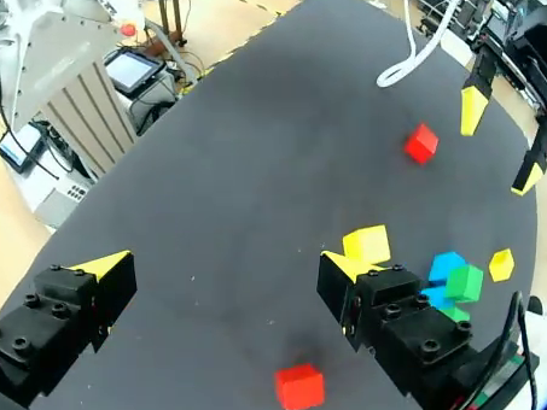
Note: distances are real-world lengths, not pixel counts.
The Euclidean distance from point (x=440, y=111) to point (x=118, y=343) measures 50.2 centimetres.
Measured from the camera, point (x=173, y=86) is 83.7 centimetres away.
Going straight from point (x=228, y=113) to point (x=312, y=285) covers 18.7 centimetres.
